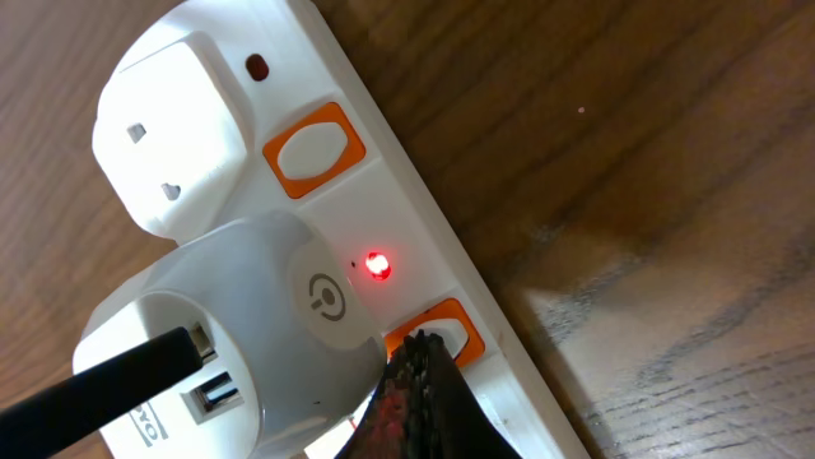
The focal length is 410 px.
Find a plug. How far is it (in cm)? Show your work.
Position in the image: (168, 139)
Opposite edges: (126, 67), (216, 217)
Size in the image = √((216 - 126)² + (217 - 67)²) = 175 px
Actual size ≈ 4.6 cm
Distance from the camera = focal length × actual size / size in the image = 410 × 4.6 / 175 = 10.8 cm
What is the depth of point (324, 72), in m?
0.099
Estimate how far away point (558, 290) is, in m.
0.110
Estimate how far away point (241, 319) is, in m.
0.071
